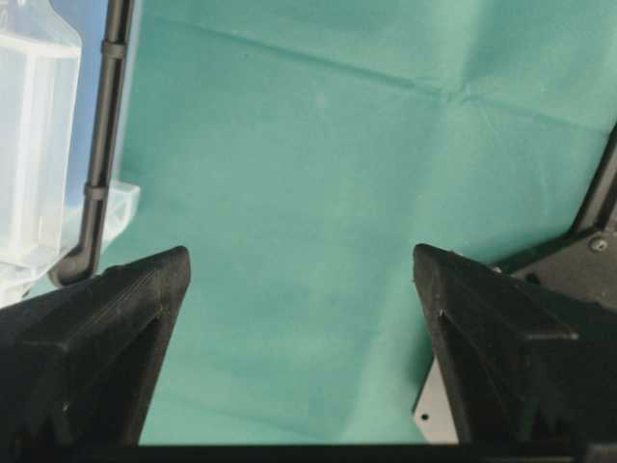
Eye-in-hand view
[INFO] the spot at pixel column 205, row 132 depth: 0.36 m
[INFO] the spot at pixel column 92, row 306 camera range: 0.11 m
[INFO] depth of the spot at pixel column 446, row 422: 0.39 m
[INFO] nearer the camera, the spot at pixel column 308, row 91 or the spot at pixel column 488, row 387: The spot at pixel column 488, row 387
[INFO] the spot at pixel column 173, row 53 camera range: 0.34 m
[INFO] the spot at pixel column 564, row 241 camera range: 0.35 m
[INFO] estimated 3D distance, the spot at pixel column 488, row 387 to the spot at pixel column 564, row 241: 0.25 m
